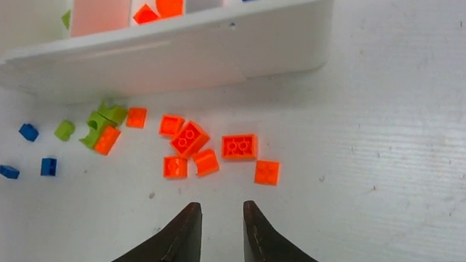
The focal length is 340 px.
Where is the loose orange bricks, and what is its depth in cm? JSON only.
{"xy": [241, 145], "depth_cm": 23.6}
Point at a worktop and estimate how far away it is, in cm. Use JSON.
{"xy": [403, 128], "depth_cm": 21.2}
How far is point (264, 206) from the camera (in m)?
0.23
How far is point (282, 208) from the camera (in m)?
0.23
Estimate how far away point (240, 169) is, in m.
0.24
